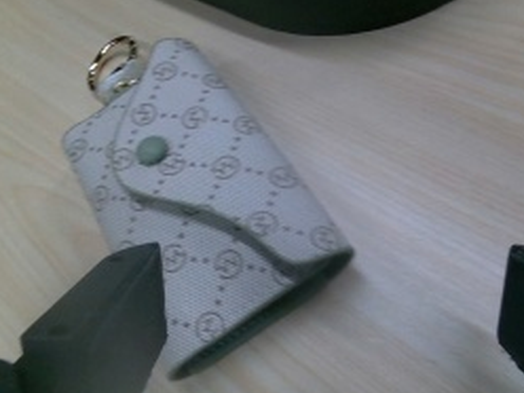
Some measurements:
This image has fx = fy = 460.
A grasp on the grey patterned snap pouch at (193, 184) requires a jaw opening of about 61 millimeters.
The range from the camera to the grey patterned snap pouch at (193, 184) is 138 millimeters.
